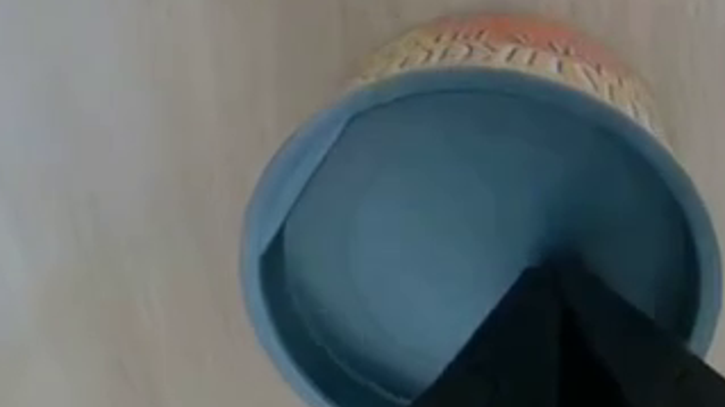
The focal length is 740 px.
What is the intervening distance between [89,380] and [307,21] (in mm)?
98

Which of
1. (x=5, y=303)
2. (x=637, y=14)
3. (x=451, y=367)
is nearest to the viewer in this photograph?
(x=451, y=367)

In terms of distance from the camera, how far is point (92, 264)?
157mm

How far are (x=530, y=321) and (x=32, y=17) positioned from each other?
0.10m

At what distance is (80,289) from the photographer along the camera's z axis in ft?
0.53

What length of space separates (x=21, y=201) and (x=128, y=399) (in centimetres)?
5.0

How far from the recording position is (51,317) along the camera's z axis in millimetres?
166

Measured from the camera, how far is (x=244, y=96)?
13.2 cm

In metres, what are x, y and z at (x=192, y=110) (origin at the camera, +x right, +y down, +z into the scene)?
(-0.029, -0.016, 0.135)

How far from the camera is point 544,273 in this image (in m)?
0.10

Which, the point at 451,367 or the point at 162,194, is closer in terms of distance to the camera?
the point at 451,367

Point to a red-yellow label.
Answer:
(526, 44)

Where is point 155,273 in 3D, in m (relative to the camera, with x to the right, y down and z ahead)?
(-0.040, 0.014, 0.155)

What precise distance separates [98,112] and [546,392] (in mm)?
102

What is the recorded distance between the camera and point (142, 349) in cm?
16.5

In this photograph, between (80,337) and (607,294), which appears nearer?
(607,294)

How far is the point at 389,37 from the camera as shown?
12.3 centimetres

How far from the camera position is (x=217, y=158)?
0.457 feet
